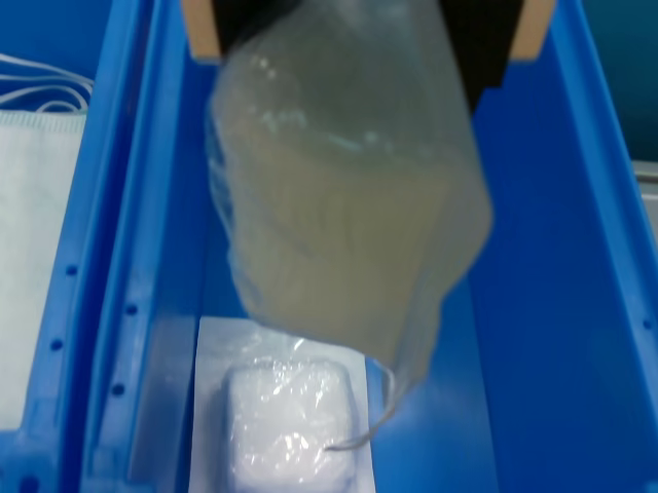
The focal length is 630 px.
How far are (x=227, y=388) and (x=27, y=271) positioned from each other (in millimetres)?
116

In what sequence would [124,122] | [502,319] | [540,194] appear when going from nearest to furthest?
1. [124,122]
2. [540,194]
3. [502,319]

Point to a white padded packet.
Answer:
(288, 425)

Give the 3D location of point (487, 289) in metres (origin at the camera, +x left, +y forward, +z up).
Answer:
(-0.076, 0.310, -0.022)

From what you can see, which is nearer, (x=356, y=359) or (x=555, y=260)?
(x=555, y=260)

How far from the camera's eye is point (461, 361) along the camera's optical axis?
307 millimetres

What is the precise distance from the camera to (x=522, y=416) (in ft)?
0.867

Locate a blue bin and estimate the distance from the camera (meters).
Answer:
(535,308), 0.257 meters

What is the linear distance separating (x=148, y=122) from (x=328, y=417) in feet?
0.435

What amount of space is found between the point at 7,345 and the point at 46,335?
127 millimetres

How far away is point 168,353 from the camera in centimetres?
20.6

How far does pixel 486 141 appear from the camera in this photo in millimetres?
318

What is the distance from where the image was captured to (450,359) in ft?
1.006

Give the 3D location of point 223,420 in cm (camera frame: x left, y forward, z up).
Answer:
(4.5, 26.4, -7.3)

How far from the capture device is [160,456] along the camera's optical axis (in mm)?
203

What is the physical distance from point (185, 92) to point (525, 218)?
147 mm

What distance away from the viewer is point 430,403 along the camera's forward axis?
11.43 inches

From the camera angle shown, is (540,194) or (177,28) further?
(540,194)

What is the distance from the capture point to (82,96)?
0.357 metres
